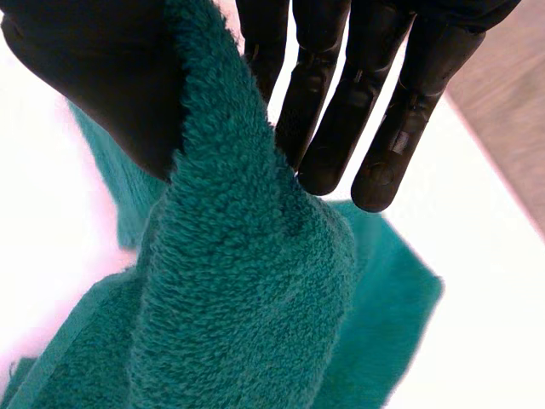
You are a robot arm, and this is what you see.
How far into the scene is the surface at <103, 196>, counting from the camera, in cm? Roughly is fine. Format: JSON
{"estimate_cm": 23}

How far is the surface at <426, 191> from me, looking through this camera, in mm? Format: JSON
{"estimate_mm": 441}

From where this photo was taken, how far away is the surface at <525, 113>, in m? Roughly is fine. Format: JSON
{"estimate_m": 0.56}

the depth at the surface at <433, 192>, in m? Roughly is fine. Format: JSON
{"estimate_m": 0.45}

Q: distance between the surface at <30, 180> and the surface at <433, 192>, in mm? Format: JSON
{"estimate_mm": 441}

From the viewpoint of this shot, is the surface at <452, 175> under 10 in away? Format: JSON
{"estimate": false}

